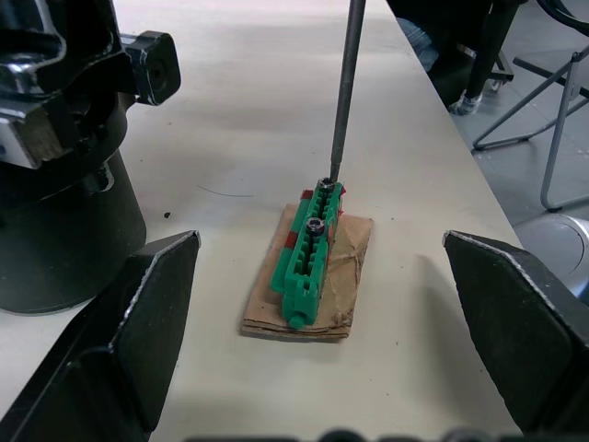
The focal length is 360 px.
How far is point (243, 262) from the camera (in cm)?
11.2
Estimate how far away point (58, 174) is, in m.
0.070
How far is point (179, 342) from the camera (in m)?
0.090
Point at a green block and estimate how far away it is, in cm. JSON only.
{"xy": [301, 266], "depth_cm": 9.6}
